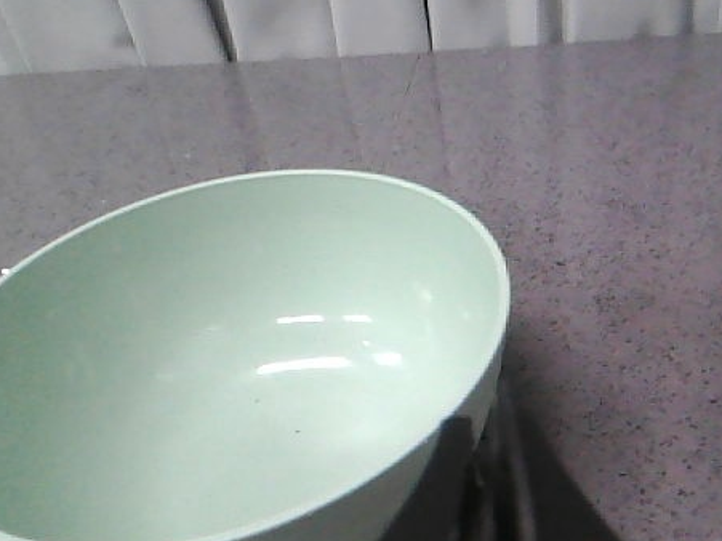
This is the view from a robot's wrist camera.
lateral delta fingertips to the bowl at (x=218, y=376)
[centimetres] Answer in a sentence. It comes to 12.1 cm left.
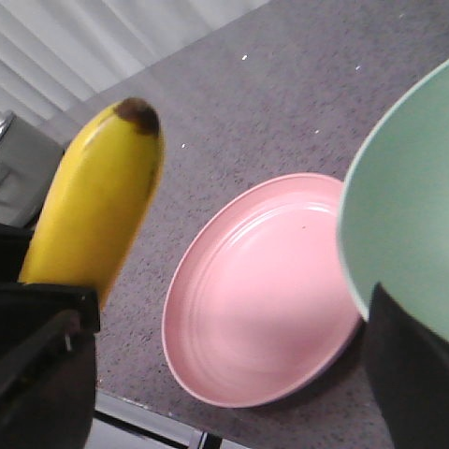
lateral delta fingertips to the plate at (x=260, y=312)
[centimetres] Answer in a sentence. It comes to 3.0 cm right.
